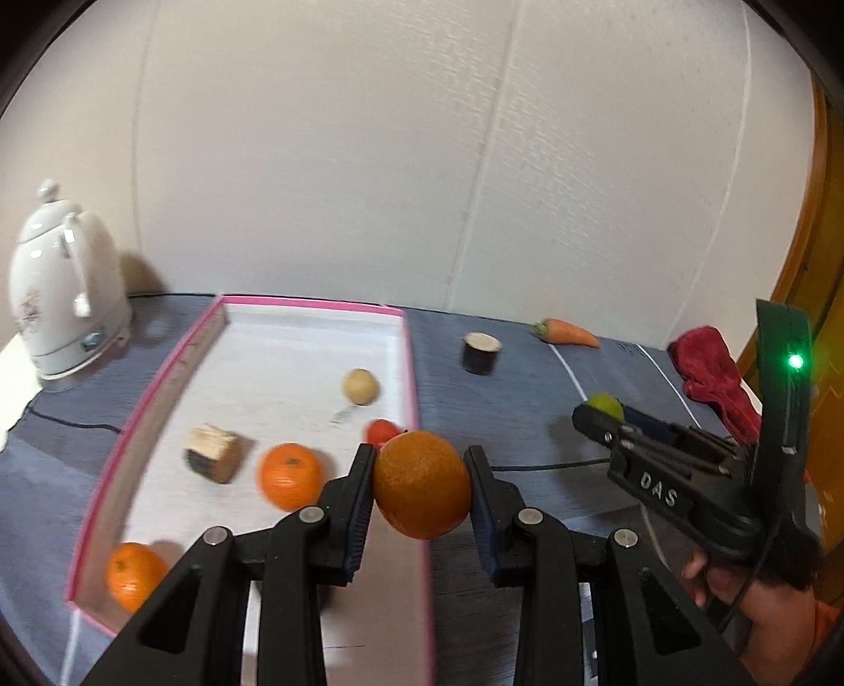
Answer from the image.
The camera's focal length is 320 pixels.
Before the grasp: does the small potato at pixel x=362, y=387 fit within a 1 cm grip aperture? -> no
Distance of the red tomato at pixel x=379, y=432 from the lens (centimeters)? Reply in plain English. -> I'd estimate 19.6 cm.
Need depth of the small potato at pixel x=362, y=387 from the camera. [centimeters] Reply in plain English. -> Depth: 23.0 cm.
